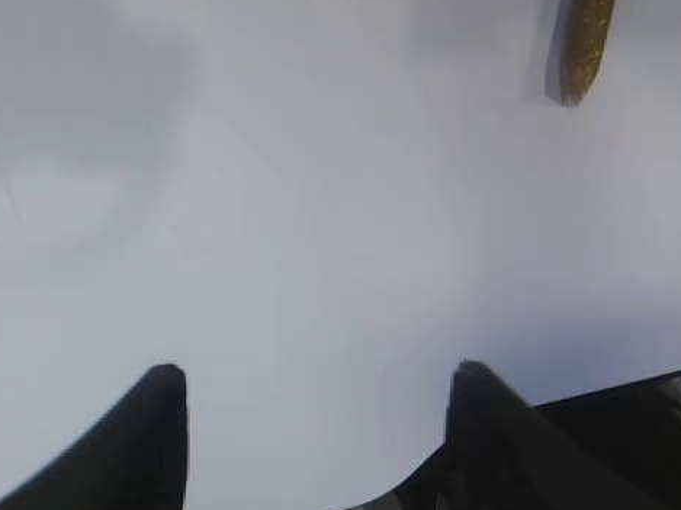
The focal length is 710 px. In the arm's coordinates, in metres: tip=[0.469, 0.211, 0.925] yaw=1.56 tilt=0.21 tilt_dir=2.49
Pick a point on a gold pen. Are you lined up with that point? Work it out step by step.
Gold pen: pixel (596, 2)
Where the gripper would land: (259, 228)
Gap right in the image ≈ 0.121 m
Gap up in the image ≈ 0.082 m
Image right, in the arm's axes = (cos(yaw), sin(yaw)) = (cos(1.56), sin(1.56)) = (0.011, 1.000)
Image up, in the arm's axes = (-sin(yaw), cos(yaw)) = (-1.000, 0.011)
Move = gap right × image right + gap up × image up = 0.121 × (0.011, 1.000) + 0.082 × (-1.000, 0.011) = (-0.081, 0.122) m
Target = tip + move = (0.469, 0.211) + (-0.081, 0.122) = (0.388, 0.333) m
Distance to move = √((-0.081)² + 0.122²) = 0.146 m
Lined up (within 0.02 m)? 0.146 ≥ 0.02, so no
